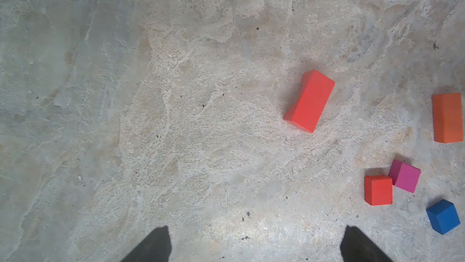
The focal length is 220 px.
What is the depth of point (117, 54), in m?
0.246
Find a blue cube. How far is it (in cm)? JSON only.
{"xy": [443, 215], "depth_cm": 29.5}
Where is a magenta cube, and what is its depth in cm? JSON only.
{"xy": [405, 174], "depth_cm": 28.5}
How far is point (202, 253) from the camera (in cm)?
26.3
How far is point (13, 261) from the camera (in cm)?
23.4
